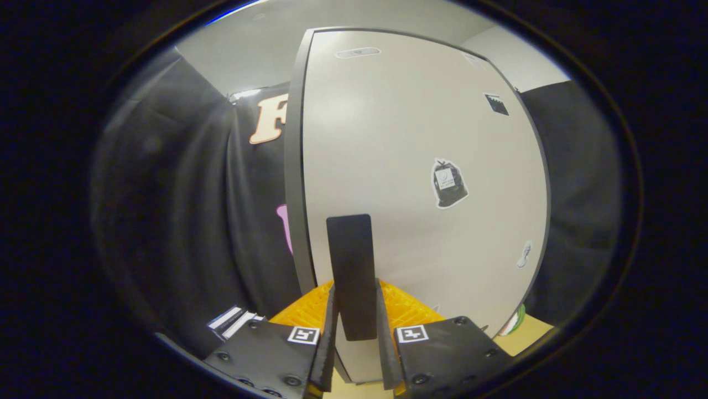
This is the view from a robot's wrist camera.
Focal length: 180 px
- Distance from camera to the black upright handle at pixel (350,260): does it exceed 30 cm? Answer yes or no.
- no
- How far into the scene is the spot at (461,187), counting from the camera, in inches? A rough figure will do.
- Roughly 6 in.
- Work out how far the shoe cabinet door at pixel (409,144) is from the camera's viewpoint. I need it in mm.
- About 148 mm from the camera.
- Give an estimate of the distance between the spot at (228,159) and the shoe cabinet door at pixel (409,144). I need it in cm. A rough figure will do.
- Looks like 83 cm.
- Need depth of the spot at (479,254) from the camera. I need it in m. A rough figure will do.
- Approximately 0.16 m.
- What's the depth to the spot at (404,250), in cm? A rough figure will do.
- 15 cm from the camera.
